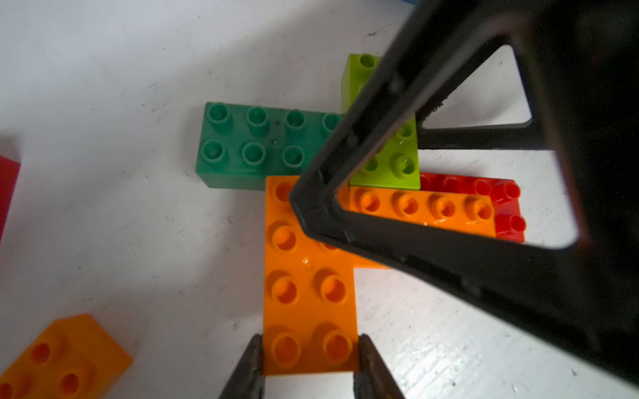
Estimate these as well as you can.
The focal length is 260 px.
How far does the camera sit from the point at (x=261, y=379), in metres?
0.087 metres
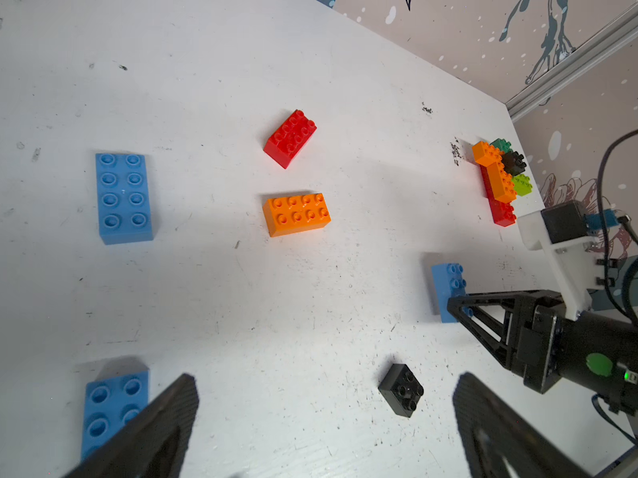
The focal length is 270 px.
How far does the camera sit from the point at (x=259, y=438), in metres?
0.211 metres
